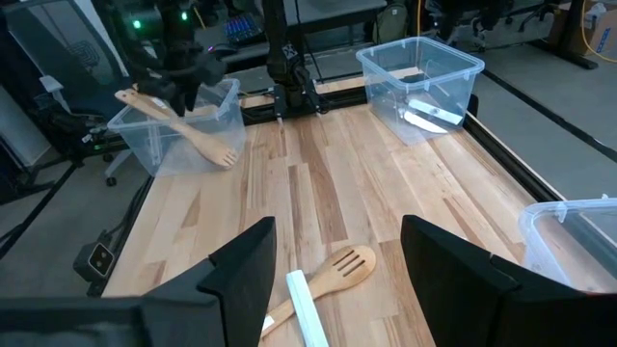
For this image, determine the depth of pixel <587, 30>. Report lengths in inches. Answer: 102.9 inches
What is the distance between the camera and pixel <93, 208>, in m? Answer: 2.068 meters
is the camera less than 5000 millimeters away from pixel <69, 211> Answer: yes
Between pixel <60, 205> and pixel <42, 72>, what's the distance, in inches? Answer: 34.9 inches
